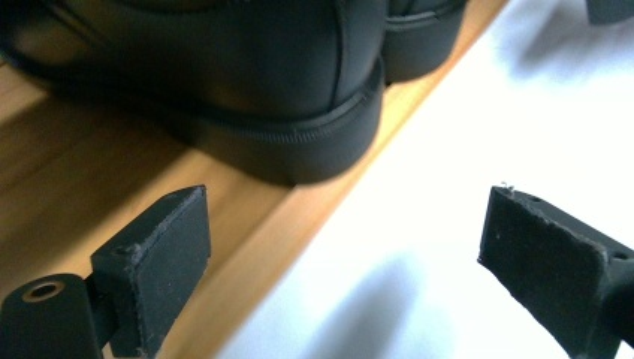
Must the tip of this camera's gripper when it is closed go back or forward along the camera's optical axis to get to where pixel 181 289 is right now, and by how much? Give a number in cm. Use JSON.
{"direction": "back", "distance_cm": 3.3}

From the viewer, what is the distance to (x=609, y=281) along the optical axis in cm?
6.1

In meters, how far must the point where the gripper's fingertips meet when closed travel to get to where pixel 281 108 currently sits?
0.04

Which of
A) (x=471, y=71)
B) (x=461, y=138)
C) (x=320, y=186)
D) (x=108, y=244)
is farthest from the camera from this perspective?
(x=471, y=71)

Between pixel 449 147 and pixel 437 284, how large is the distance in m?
0.07

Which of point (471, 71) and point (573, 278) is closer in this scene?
point (573, 278)

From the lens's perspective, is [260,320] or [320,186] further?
[320,186]

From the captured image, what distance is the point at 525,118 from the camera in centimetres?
17.8

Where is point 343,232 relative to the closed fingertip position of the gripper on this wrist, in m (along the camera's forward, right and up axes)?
(0.031, 0.002, -0.016)

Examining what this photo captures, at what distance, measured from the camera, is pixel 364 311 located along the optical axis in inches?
5.09

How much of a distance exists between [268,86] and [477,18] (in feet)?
0.57

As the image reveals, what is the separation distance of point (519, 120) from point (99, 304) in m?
0.20

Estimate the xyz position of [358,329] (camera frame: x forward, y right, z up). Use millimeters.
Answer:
(126, 16, -59)

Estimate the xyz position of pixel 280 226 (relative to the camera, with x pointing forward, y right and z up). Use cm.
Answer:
(13.7, -1.5, -2.0)

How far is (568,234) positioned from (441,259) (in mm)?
76

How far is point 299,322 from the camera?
0.416 feet

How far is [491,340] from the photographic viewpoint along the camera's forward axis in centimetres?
12.5

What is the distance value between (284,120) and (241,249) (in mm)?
55

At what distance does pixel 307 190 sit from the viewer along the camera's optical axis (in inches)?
5.77

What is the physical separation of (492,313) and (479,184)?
0.06 m

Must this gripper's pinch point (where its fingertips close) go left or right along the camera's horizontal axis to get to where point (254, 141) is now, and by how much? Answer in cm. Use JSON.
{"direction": "left", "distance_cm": 3.4}

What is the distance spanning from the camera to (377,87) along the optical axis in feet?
0.47

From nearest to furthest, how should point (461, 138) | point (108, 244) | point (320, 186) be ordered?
point (108, 244) → point (320, 186) → point (461, 138)

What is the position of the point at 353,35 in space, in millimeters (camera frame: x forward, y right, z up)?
(107, 12, 48)

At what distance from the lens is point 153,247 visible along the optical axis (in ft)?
0.22

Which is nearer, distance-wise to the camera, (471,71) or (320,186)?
(320,186)

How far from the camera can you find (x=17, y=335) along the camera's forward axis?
0.165 feet
